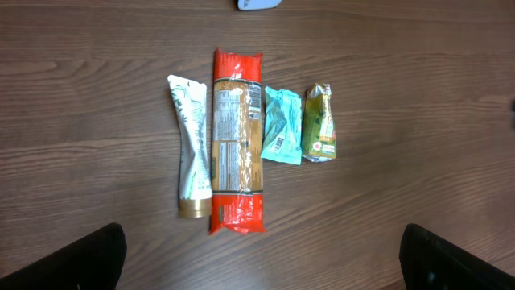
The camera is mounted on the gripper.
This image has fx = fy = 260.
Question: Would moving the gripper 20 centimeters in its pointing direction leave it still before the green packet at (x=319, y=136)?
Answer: yes

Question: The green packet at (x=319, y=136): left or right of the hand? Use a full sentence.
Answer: To center on the green packet at (x=319, y=136), the arm must translate right.

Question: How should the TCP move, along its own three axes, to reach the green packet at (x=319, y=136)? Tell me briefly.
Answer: Shift 10.4 centimeters right, 11.1 centimeters down and 33.9 centimeters forward.

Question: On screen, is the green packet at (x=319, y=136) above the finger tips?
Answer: Yes.

